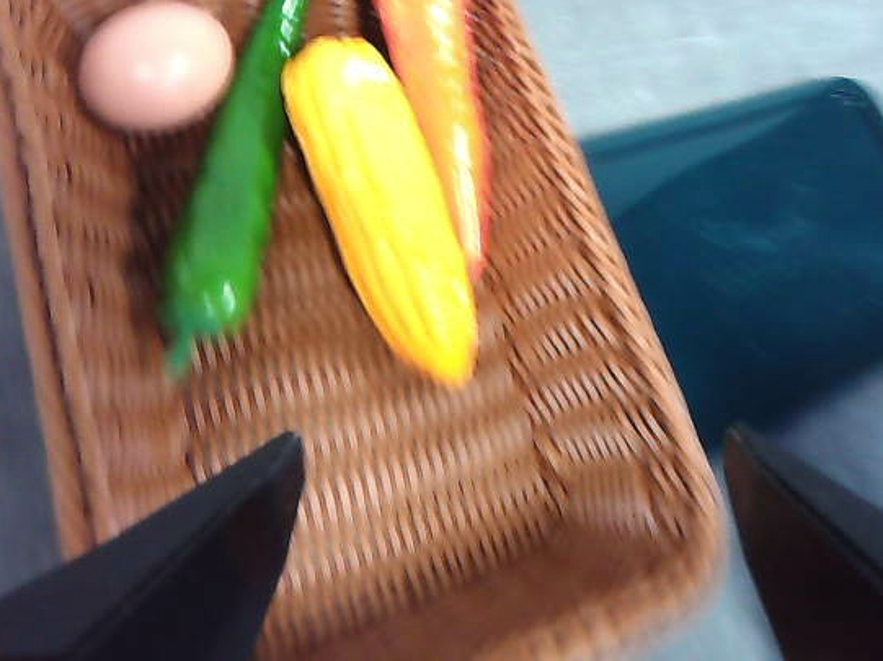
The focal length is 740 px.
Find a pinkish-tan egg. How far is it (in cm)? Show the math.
Position in the image: (154, 62)
Edge pixels: (156, 2), (156, 133)
Span in the image = 133 - 2 = 131 px
Actual span ~ 4.8 cm
Distance from the camera = focal length * actual span / span in the image = 740 * 4.8 / 131 = 27.1 cm
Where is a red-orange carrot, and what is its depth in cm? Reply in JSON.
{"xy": [428, 57], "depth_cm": 29.8}
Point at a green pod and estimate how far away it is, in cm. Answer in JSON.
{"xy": [227, 196], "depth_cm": 27.1}
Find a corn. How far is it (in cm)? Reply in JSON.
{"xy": [379, 204], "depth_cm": 27.4}
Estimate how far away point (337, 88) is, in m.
0.281
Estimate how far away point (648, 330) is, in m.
0.282
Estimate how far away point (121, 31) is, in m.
0.274
